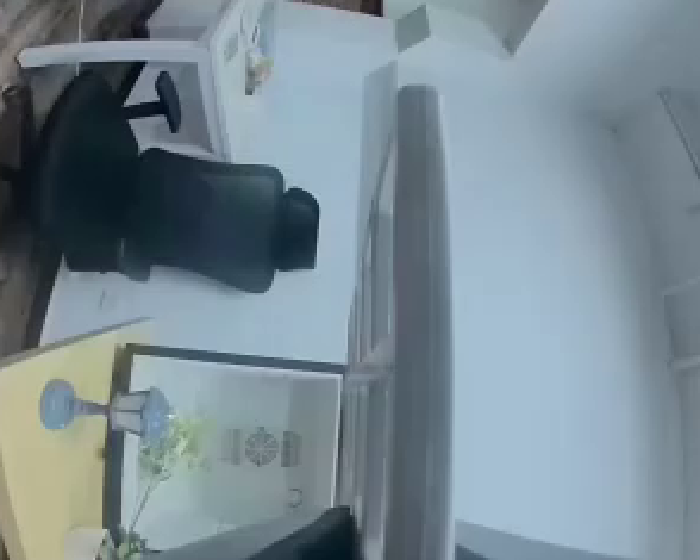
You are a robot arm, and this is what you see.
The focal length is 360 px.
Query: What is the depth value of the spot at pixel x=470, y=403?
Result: 1.16 meters.
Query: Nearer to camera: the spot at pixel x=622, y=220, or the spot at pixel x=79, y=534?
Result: The spot at pixel x=79, y=534.
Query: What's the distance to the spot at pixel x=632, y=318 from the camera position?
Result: 1.45 meters.
